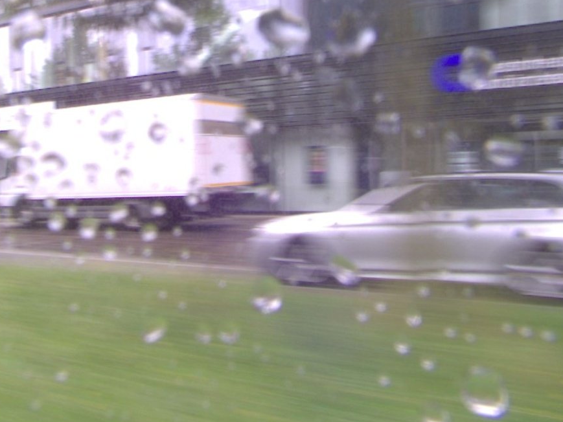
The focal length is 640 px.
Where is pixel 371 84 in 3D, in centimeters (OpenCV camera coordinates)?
(272, -373, 1967)

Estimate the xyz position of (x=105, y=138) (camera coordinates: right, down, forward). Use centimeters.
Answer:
(-493, -194, 1736)

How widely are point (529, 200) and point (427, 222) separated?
2.28 m

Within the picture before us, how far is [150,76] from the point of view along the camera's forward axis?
75.1 ft

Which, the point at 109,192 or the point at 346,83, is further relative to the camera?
the point at 346,83

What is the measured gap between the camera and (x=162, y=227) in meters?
18.2

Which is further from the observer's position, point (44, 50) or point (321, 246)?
point (44, 50)

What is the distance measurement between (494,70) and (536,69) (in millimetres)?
1038

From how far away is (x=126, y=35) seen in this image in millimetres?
6487

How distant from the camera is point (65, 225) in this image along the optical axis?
1994 centimetres

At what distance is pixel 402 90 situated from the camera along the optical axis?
5692 mm

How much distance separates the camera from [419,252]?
18.8 feet

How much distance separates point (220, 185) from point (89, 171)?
12.8 ft

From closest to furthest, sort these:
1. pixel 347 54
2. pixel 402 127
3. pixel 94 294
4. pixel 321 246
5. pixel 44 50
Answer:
pixel 402 127, pixel 94 294, pixel 321 246, pixel 347 54, pixel 44 50

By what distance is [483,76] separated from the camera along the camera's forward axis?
698 inches

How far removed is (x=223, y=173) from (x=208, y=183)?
0.85 metres

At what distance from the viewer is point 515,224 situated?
746 centimetres

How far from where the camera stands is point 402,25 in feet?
18.4

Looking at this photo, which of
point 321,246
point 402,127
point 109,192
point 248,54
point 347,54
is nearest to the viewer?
point 402,127

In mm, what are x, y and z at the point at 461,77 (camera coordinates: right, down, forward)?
(4852, -3519, 17774)

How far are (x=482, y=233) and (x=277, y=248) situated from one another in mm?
2649

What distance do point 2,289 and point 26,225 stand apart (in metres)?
12.5

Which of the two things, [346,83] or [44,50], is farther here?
[44,50]
